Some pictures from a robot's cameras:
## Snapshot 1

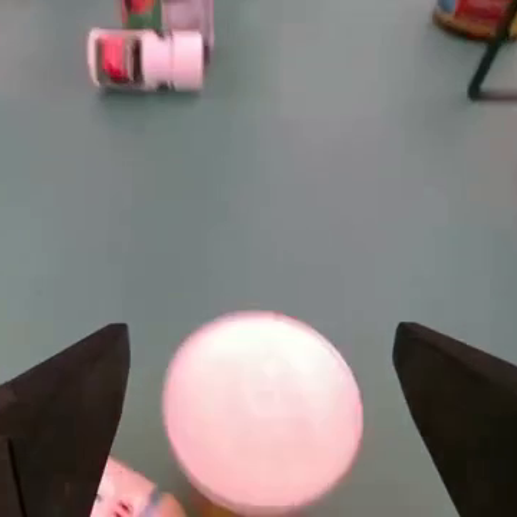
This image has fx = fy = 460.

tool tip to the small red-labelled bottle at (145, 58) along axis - 19.9 centimetres
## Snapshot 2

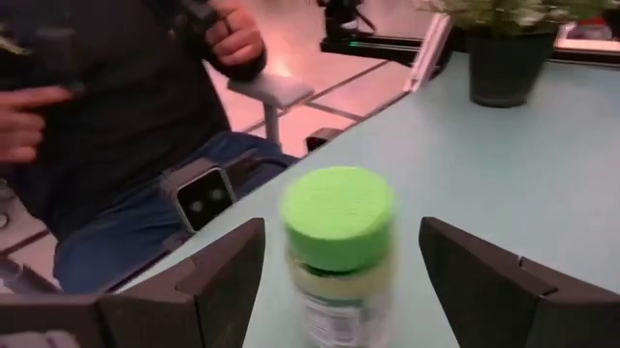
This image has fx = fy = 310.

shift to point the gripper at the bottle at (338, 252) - 0.1 centimetres left; 0.6 centimetres down
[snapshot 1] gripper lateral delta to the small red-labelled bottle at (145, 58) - 5.2 centimetres left
